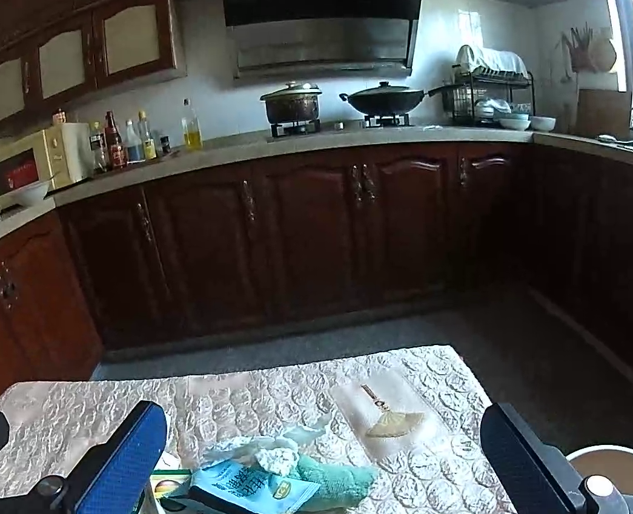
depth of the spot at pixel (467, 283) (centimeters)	162
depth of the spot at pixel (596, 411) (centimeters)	91
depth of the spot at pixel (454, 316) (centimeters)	158
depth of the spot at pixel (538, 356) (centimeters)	124
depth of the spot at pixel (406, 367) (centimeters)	50
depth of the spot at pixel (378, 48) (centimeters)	165
